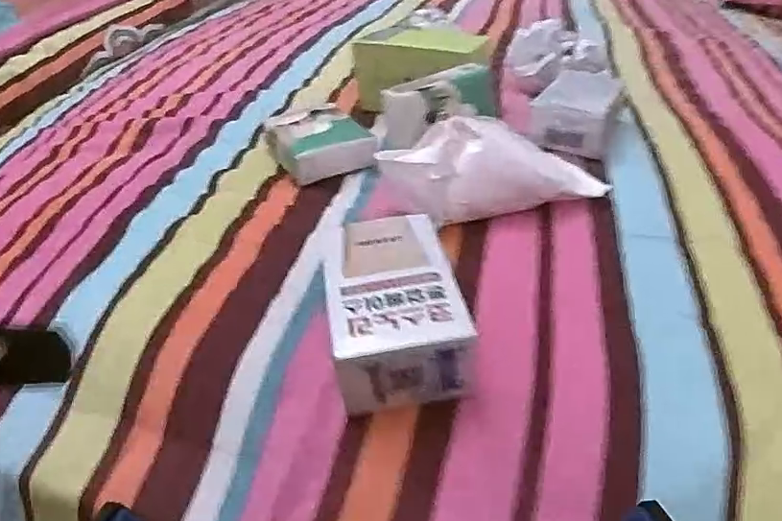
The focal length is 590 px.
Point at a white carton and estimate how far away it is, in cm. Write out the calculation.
Position in the image: (404, 334)
Endpoints: (330, 323), (463, 301)
Apparent span = sqrt((463 - 330)**2 + (323 - 301)**2) = 135 px
True span ~ 4.5 cm
Distance = focal length * true span / apparent span = 590 * 4.5 / 135 = 19.7 cm
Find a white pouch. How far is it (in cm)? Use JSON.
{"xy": [468, 169], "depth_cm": 26.8}
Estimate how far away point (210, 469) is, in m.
0.203
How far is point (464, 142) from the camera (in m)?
0.270
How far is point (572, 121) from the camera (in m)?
0.323
